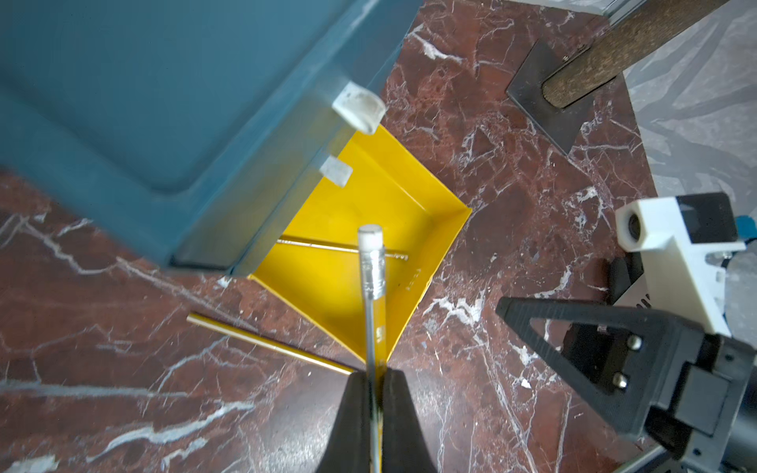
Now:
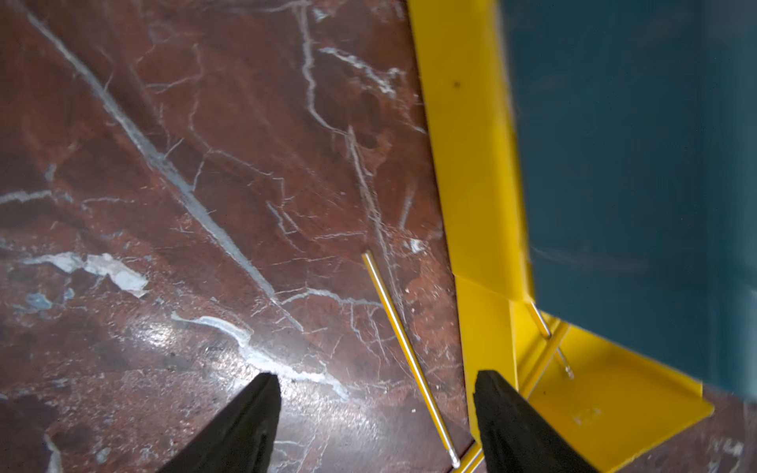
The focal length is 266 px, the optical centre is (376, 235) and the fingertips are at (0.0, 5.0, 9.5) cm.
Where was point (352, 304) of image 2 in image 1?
[208, 351]
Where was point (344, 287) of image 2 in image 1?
[194, 346]
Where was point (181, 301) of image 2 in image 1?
[87, 447]
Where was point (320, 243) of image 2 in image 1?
[154, 337]
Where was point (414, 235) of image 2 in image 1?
[217, 277]
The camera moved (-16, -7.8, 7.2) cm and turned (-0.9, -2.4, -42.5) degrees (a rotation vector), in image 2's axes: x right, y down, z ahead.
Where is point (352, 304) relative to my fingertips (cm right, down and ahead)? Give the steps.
In image 1: (208, 351)
Lens distortion: small
Corrected for the turn = (208, 351) rotated by (0.9, 2.4, 42.5) degrees = (192, 208)
Disparity in x = 192 − 352 = -160 px
Pixels from centre = 192 − 376 = -184 px
Depth = (focal length × move right − pixels from centre × move ahead) / disparity = (266 × (-16) − (-184) × 7.2) / (-160) = (-4256 − (-1324.8)) / (-160) = -2931.2 / (-160) = 18.3 cm
Right of the camera ≈ -1.7 cm
Down from the camera ≈ 4.5 cm
Offset = (right, down, depth) − fingertips = (-1.7, 4.5, 18.3) − (0.0, 5.0, 9.5) = (-1.7, -0.5, 8.8) cm
If I closed now, would that point be between the fingertips? no
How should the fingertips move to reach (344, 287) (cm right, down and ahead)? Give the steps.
In image 1: (194, 346)
Lens distortion: small
Corrected for the turn = (194, 346) rotated by (0.9, 2.4, 42.5) degrees = (185, 195)
Disparity in x = 185 − 344 = -159 px
Pixels from centre = 185 − 376 = -191 px
Depth = (focal length × move right − pixels from centre × move ahead) / disparity = (266 × (-16) − (-191) × 7.2) / (-159) = (-4256 − (-1375.2)) / (-159) = -2880.8 / (-159) = 18.1 cm
Right of the camera ≈ -2.2 cm
Down from the camera ≈ 3.3 cm
Offset = (right, down, depth) − fingertips = (-2.2, 3.3, 18.1) − (0.0, 5.0, 9.5) = (-2.2, -1.7, 8.6) cm
If I closed now, would that point be between the fingertips? no
